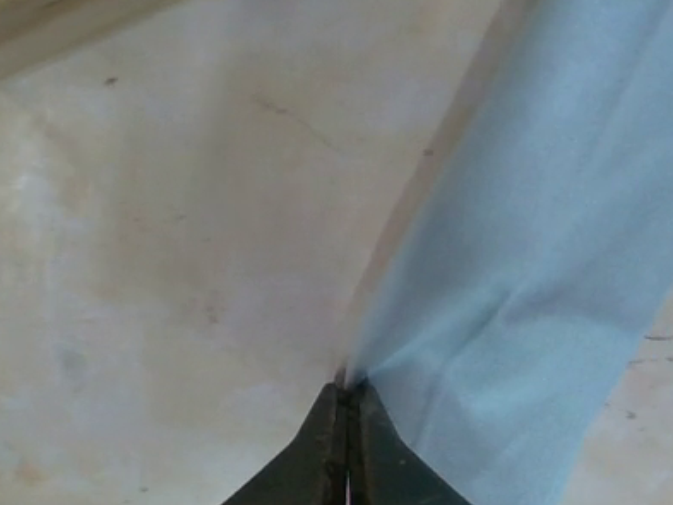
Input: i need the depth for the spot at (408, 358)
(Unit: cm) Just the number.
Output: 14.7
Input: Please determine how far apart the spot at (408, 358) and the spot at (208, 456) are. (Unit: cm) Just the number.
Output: 5.2
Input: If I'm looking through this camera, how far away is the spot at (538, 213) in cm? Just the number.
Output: 14.0
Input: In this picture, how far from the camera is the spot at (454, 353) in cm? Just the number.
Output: 14.7
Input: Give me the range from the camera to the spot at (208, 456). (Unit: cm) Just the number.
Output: 15.3
